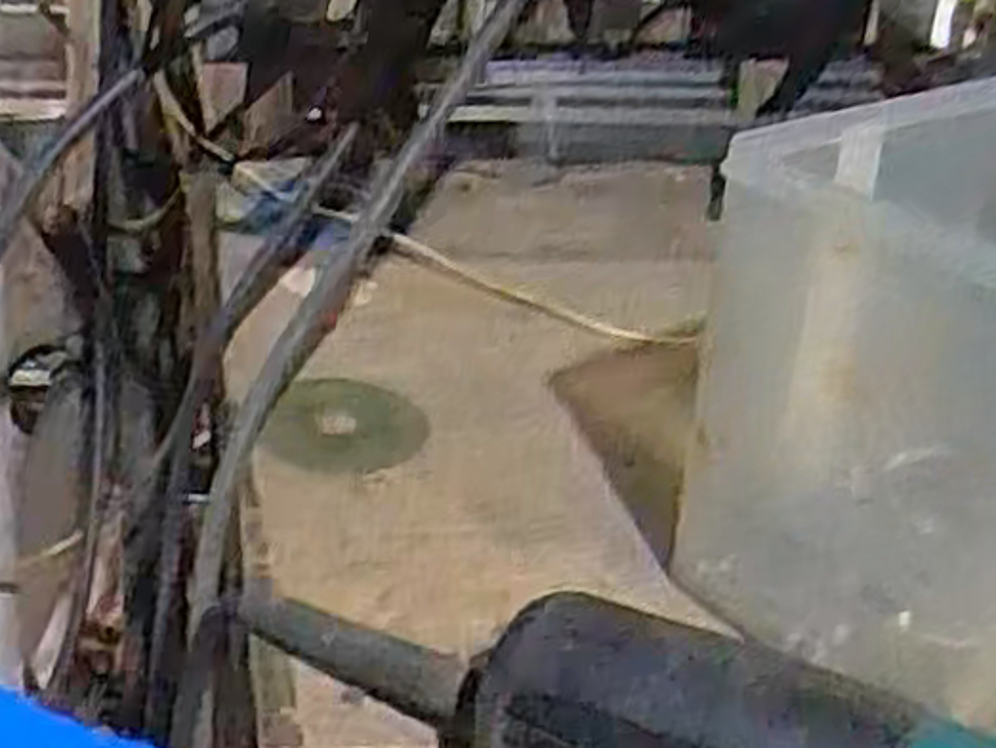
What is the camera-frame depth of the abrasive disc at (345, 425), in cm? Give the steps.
Opposite edges: (268, 417), (427, 439)
Actual span parallel to the image plane ≈ 6.6 cm
Apparent span = √((427 − 268)² + (439 − 417)²) = 161 px
Focal length ≈ 1360 px
Depth = focal length × actual span / apparent span = 1360 × 6.6 / 161 = 55.8 cm
